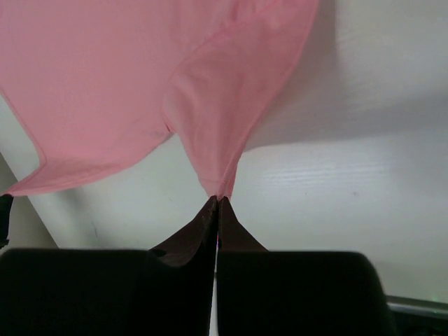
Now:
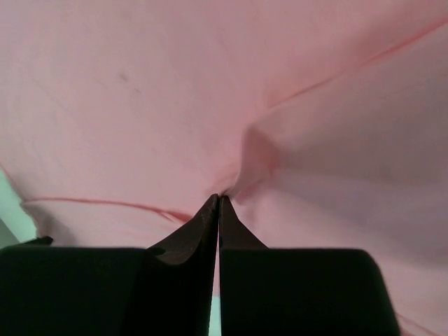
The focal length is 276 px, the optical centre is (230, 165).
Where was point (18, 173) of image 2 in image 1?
[35, 115]
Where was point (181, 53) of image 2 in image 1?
out of view
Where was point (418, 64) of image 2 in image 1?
out of view
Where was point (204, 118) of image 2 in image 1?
[149, 23]
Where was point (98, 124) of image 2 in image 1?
[92, 47]
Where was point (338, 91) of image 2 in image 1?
out of view
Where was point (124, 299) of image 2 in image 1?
on the gripper
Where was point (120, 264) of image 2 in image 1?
on the gripper
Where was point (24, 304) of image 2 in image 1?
on the gripper
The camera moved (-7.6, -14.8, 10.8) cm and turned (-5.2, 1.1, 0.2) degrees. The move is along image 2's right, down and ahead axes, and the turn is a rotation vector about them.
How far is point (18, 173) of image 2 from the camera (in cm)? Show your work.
In image 1: (35, 115)
Lens distortion: small
Without the rotation = (35, 115) rotated by (5.2, -1.1, -0.2) degrees = (22, 88)
Disparity in y = 88 - 173 = -85 px
Pixels from centre = 88 - 165 = -77 px
Depth = (focal length * move down - pixels from centre * move ahead) / disparity = (276 * (-14.8) - (-77) * 10.8) / (-85) = (-4084.8 - (-831.6)) / (-85) = -3253.2 / (-85) = 38.3 cm
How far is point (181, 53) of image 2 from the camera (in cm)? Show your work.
In image 1: out of view, so can't triangulate
Depth: about 15.0 cm
